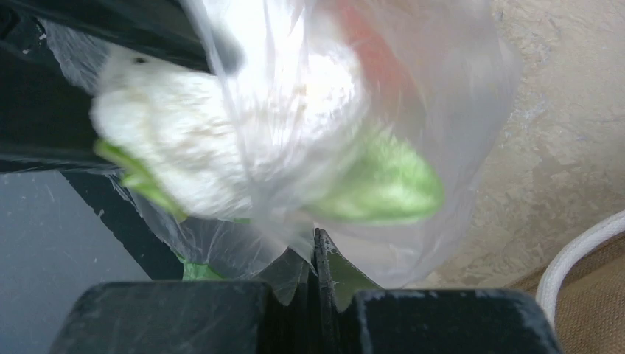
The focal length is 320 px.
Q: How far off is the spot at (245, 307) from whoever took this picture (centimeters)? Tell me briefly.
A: The spot at (245, 307) has a depth from the camera of 3.2 centimeters.
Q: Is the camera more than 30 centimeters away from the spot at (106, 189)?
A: Yes
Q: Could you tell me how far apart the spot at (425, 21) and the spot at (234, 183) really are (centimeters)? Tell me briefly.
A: A string stretched from the spot at (425, 21) to the spot at (234, 183) would measure 30.1 centimeters.
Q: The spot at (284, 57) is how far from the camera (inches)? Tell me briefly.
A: The camera sees the spot at (284, 57) at a depth of 4.7 inches.
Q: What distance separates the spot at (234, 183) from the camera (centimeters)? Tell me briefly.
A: The spot at (234, 183) lies at roughly 11.9 centimeters from the camera.
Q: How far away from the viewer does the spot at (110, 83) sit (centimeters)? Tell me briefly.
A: The distance between the lens and the spot at (110, 83) is 11.0 centimeters.
